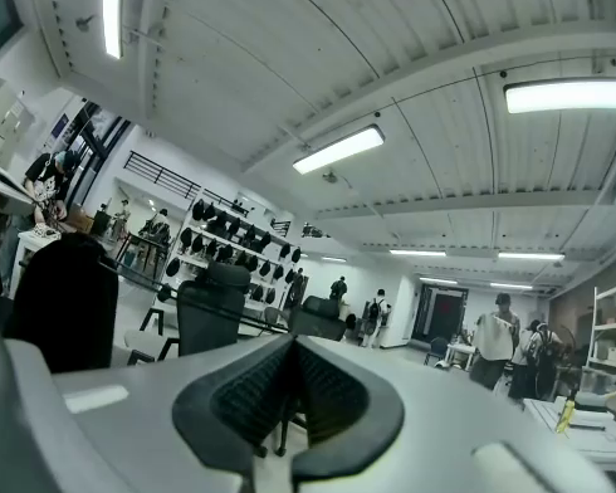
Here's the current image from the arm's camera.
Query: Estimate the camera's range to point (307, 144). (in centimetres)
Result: 200.2 centimetres
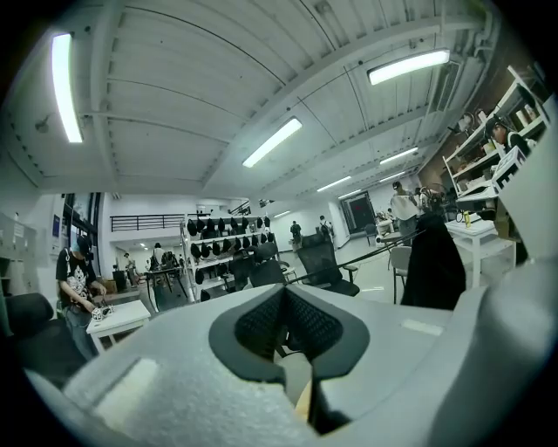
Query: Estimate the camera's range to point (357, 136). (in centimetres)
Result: 231.1 centimetres
